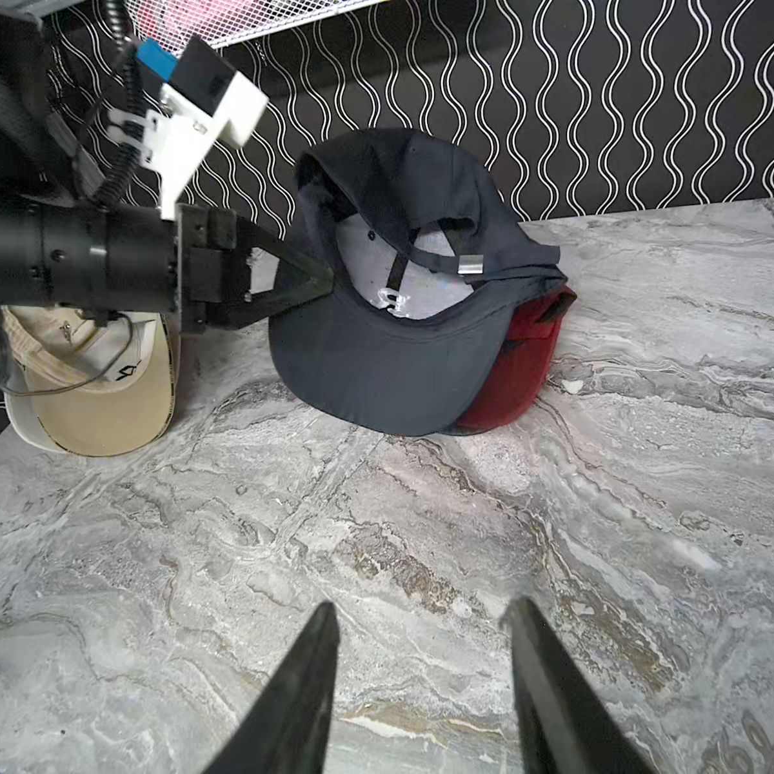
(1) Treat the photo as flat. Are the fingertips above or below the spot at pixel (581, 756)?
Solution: above
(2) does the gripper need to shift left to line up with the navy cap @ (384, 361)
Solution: yes
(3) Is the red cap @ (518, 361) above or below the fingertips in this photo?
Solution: above
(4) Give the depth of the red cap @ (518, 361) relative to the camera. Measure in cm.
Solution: 45.8 cm
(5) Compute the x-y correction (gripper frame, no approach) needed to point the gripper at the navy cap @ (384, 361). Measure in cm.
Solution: left by 3.8 cm, then down by 5.7 cm
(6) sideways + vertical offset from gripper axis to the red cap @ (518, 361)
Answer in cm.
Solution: right by 9.1 cm, then down by 10.1 cm
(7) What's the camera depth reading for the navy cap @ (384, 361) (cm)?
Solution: 35.1 cm
